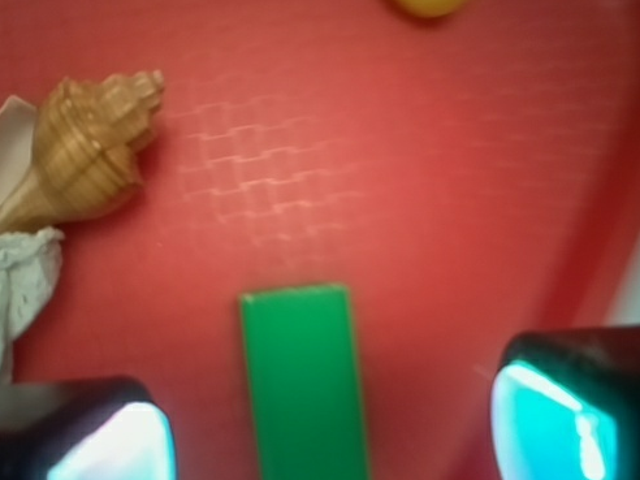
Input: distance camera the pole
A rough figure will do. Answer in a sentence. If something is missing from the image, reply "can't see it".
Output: can't see it
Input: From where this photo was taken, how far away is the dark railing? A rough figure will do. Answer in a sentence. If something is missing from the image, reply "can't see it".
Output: can't see it
